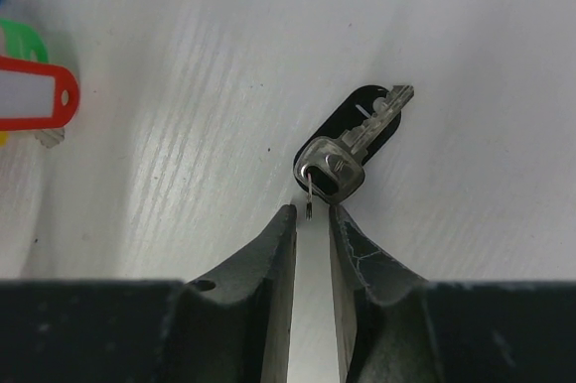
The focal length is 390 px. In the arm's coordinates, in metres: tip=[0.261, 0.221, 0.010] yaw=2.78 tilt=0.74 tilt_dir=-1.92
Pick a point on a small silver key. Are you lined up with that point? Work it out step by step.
Small silver key: at (332, 161)
Going straight down, the gripper lands at: (313, 210)
Error right in the image ≈ 0.007 m
Error up in the image ≈ 0.020 m
Image right, in the arm's axes = (cos(yaw), sin(yaw)) = (cos(2.78), sin(2.78)) = (-0.935, 0.354)
Image up, in the arm's axes = (-sin(yaw), cos(yaw)) = (-0.354, -0.935)
Move = error right × image right + error up × image up = 0.007 × (-0.935, 0.354) + 0.020 × (-0.354, -0.935) = (-0.014, -0.016) m
New position = tip + move = (0.261, 0.221) + (-0.014, -0.016) = (0.247, 0.205) m
Distance to move = √((-0.014)² + (-0.016)²) = 0.021 m
Lined up (within 0.02 m)? 0.021 ≥ 0.02, so no
